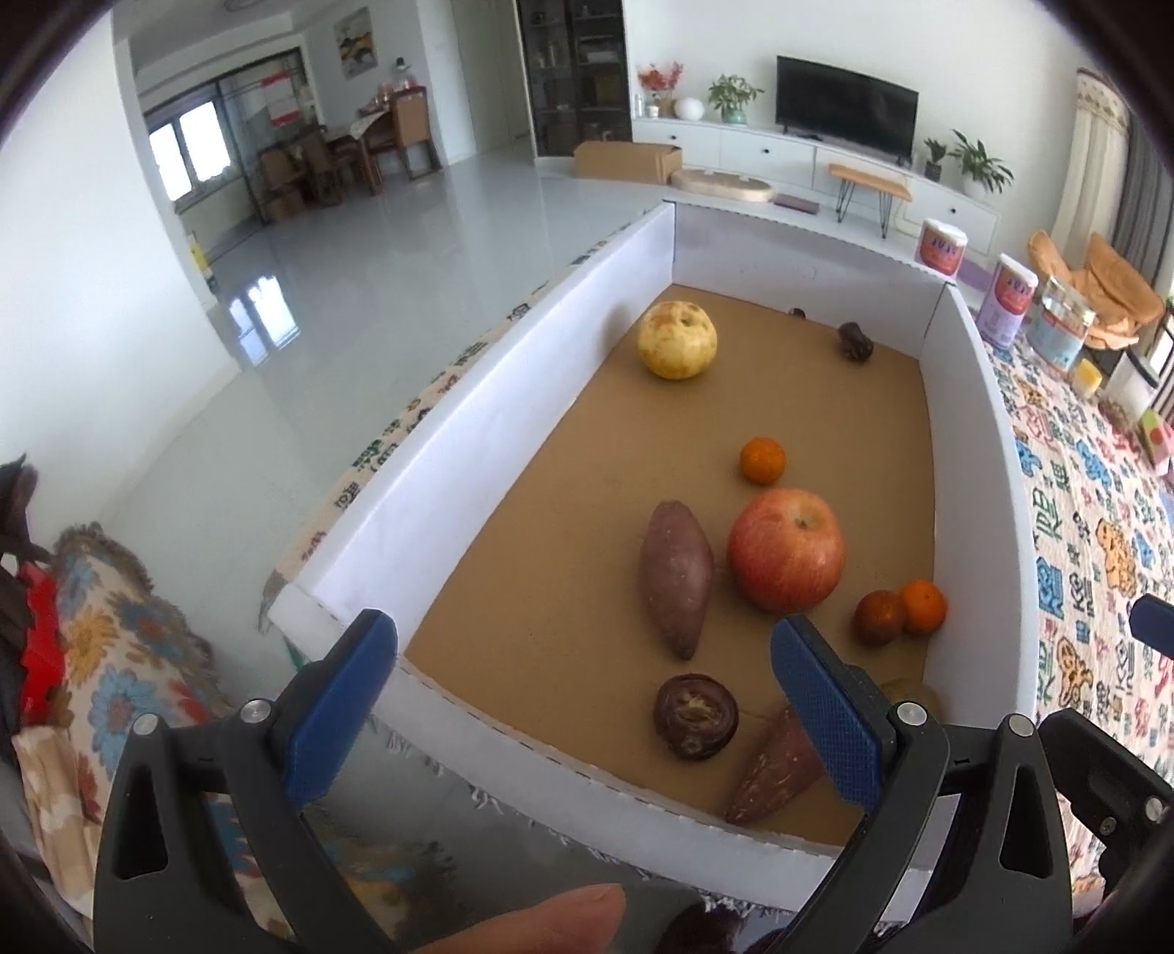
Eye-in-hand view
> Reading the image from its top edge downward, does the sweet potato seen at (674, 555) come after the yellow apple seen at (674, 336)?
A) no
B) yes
B
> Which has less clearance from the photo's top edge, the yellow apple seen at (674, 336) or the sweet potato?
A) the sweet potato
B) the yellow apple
B
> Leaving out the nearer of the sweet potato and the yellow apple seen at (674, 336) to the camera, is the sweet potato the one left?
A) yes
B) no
B
